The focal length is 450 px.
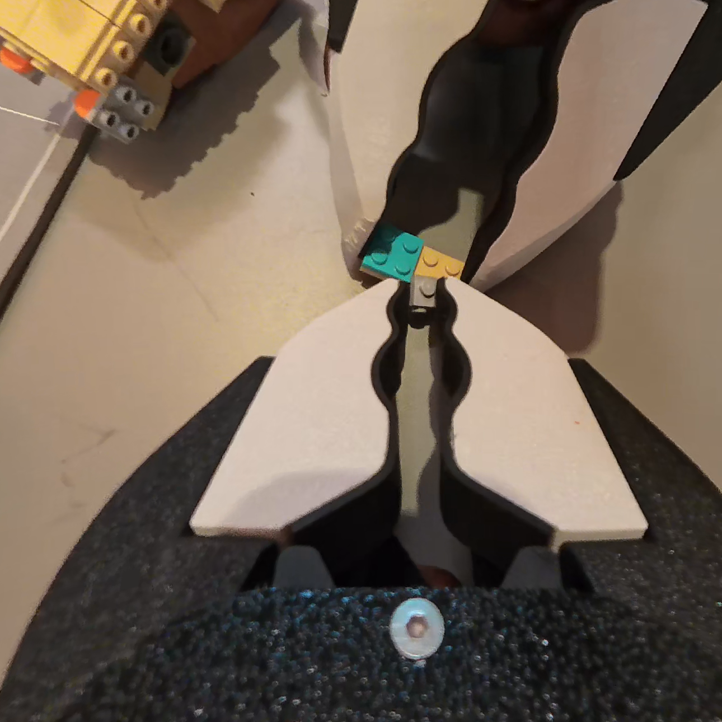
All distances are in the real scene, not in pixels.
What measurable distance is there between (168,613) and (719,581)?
68 millimetres

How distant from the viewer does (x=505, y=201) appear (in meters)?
0.122

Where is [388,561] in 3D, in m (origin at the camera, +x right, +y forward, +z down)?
(0.010, 0.141, 0.058)

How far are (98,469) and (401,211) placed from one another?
0.402 feet

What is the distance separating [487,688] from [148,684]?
3.4 cm

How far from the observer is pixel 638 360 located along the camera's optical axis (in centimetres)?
15.2

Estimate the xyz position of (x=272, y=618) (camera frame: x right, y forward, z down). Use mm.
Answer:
(-9, 54, 28)

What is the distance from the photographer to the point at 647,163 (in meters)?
0.164

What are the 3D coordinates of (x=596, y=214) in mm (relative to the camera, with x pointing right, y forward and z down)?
(93, 160, -58)

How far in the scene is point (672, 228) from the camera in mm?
160

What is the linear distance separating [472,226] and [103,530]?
0.137 m

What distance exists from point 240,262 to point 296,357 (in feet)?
0.230

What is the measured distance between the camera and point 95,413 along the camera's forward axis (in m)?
0.145

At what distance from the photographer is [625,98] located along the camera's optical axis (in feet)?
0.313

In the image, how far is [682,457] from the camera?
2.68 inches

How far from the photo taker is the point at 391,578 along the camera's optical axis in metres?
0.140

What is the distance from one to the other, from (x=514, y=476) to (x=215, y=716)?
0.046 meters

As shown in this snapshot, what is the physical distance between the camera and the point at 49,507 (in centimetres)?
14.2
